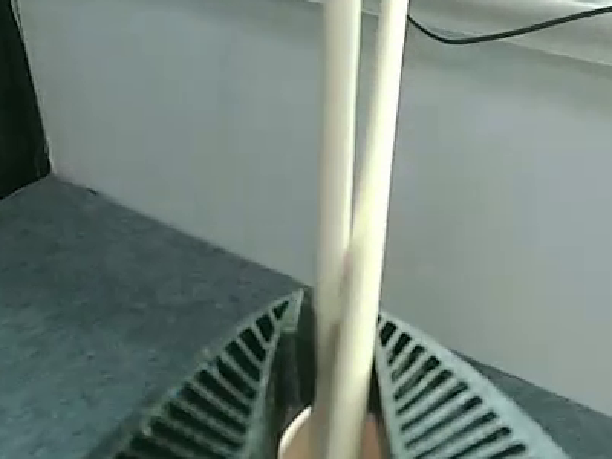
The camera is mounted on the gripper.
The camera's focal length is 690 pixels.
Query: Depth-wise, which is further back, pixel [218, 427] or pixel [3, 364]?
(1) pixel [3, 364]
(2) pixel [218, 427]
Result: 1
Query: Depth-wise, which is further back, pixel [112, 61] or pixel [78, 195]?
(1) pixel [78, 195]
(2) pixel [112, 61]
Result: 1
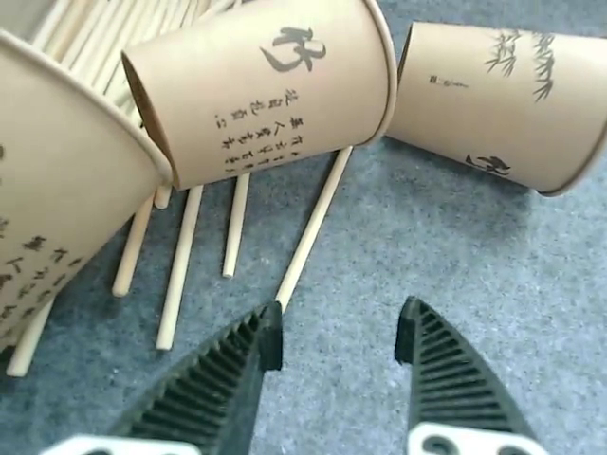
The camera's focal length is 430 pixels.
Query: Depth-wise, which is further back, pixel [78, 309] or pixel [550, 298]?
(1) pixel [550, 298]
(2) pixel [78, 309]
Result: 1
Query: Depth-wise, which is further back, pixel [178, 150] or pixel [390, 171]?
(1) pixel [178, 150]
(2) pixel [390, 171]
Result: 2
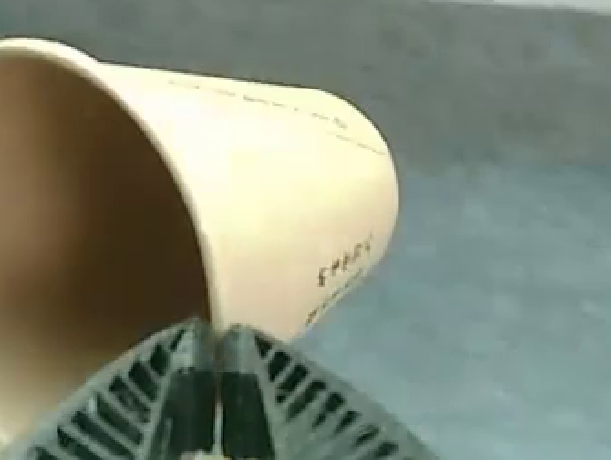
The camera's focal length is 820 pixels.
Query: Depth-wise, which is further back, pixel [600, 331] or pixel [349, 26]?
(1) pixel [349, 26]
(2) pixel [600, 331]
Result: 1
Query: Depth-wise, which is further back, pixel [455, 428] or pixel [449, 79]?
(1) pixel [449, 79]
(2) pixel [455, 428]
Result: 1
